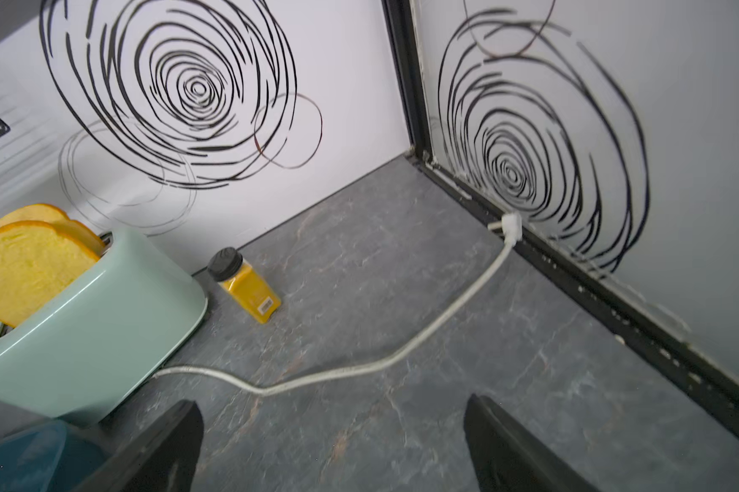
<question>Relative to the gripper, how far over to the left or right is the black cap, in mm? A rough figure will do.</question>
<answer>left by 129 mm</answer>
<question>Give me the depth of the black cap. (Unit: mm) A rough figure will do.</question>
<answer>340 mm</answer>
